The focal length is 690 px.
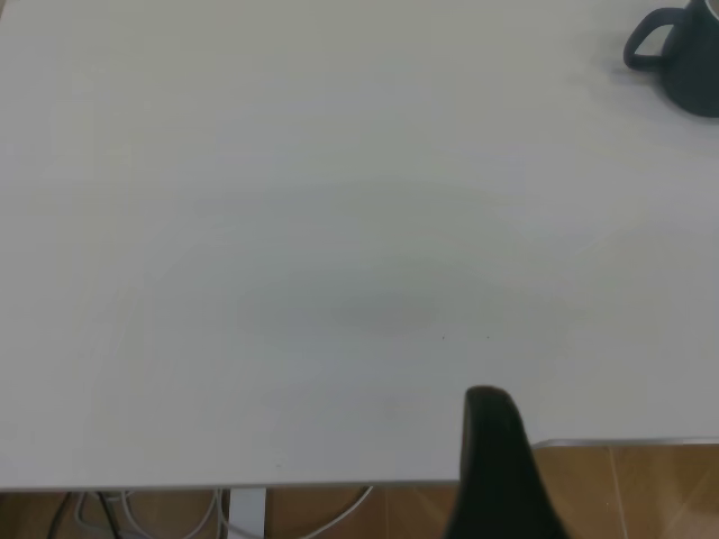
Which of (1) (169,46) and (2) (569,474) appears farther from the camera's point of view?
(1) (169,46)

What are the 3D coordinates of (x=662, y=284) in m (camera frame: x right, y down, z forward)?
(0.217, 0.005, 0.510)

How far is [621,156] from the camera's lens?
0.562m

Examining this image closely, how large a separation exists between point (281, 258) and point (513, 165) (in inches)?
7.99

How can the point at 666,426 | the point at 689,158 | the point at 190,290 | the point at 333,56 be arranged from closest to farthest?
1. the point at 666,426
2. the point at 190,290
3. the point at 689,158
4. the point at 333,56

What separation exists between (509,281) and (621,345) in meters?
0.089

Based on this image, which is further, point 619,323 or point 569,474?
point 569,474

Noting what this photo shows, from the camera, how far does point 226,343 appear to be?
491mm

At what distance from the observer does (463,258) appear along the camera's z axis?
52.0cm

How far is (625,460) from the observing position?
54.3 cm

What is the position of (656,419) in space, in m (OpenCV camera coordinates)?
(0.194, 0.095, 0.465)

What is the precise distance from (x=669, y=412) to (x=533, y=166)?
0.214 m

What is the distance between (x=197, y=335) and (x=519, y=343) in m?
0.230

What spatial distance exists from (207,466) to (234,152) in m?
0.254

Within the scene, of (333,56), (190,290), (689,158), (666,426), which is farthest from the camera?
(333,56)

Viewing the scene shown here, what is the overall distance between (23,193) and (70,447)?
0.700ft

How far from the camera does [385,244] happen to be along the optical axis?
0.526 m

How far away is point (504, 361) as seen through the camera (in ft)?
1.586

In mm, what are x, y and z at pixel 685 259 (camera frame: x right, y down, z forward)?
(238, -13, 519)

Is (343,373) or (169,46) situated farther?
(169,46)

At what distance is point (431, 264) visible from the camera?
0.518 meters

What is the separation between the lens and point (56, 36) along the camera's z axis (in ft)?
2.045

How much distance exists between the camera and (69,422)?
1.530 ft
